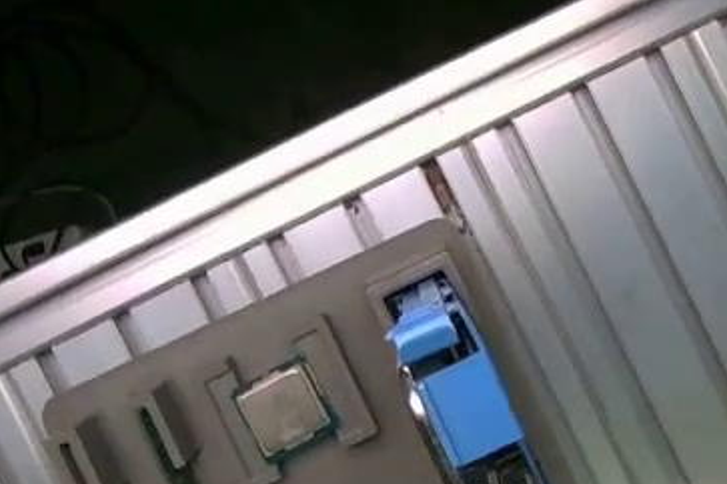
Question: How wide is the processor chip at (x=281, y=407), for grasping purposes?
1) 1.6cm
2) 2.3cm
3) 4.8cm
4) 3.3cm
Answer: 4) 3.3cm

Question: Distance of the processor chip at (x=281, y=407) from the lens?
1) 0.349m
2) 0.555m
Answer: 1) 0.349m

